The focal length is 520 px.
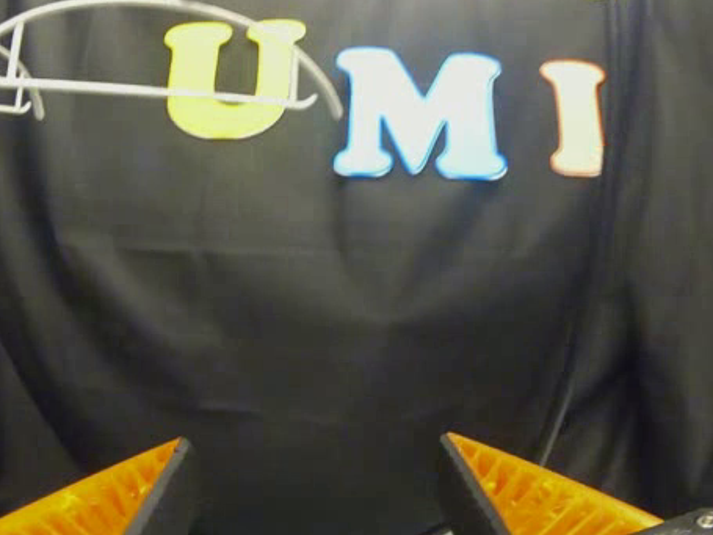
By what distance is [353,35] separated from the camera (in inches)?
38.91

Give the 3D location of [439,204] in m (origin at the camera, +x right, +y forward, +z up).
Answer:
(0.166, 0.980, 0.138)

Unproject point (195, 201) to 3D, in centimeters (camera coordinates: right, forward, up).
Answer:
(-32.9, 98.1, 14.9)

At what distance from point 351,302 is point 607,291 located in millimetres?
573

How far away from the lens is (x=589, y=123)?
975 millimetres

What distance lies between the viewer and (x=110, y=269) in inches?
38.44

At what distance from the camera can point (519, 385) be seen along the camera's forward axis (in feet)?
3.41

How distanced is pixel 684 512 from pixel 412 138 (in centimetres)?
102.1

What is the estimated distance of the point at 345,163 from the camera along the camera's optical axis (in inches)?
38.57

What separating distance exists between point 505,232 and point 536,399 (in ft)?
1.43

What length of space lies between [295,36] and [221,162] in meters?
0.36

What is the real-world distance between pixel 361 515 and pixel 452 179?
2.837 ft

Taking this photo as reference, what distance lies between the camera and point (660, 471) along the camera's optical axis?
0.79 m

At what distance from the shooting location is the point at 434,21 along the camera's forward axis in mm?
974

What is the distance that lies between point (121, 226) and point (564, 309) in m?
0.98

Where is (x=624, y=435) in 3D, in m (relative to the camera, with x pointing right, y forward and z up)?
(0.633, 1.003, -0.460)

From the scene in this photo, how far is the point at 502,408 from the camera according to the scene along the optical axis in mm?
1039

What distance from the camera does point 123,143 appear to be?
97.9 centimetres
